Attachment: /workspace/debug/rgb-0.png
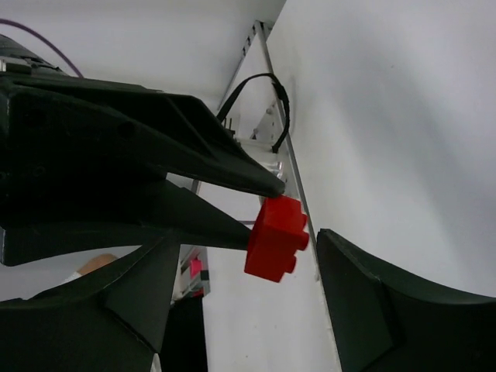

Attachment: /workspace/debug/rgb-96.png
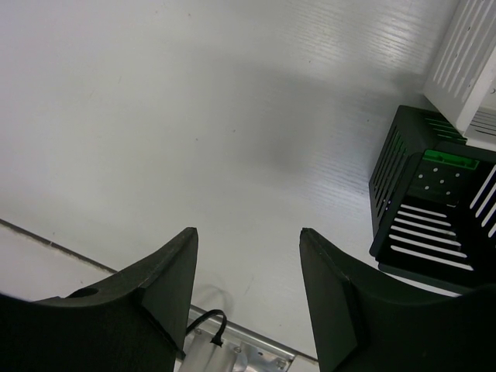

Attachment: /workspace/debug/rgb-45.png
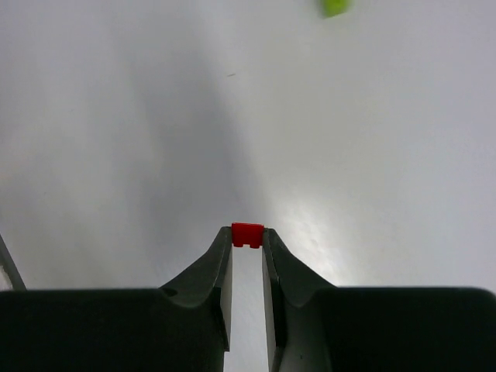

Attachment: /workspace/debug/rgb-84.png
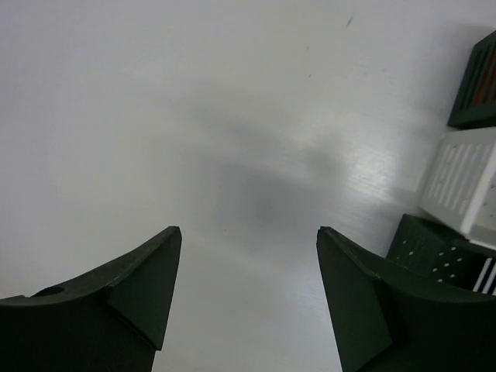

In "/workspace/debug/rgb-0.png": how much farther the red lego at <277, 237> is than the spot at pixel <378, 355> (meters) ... 0.061
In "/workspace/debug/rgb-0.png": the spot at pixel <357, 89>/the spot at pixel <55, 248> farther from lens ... spot at pixel <357, 89>
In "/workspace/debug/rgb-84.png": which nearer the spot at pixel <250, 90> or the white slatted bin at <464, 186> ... white slatted bin at <464, 186>
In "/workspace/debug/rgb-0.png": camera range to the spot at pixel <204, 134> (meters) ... 0.178
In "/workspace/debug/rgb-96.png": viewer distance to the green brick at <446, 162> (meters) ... 0.246
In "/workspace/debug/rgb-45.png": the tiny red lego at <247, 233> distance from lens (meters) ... 0.150
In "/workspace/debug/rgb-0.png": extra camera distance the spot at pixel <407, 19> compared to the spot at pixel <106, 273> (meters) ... 0.226
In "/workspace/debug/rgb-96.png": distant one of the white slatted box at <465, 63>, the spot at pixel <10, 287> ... spot at pixel <10, 287>
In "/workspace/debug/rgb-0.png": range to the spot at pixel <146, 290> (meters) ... 0.101
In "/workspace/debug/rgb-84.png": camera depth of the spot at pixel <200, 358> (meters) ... 0.365
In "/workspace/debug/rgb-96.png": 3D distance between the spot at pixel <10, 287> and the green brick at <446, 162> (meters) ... 0.670
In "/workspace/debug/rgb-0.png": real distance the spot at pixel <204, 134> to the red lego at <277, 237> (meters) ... 0.077
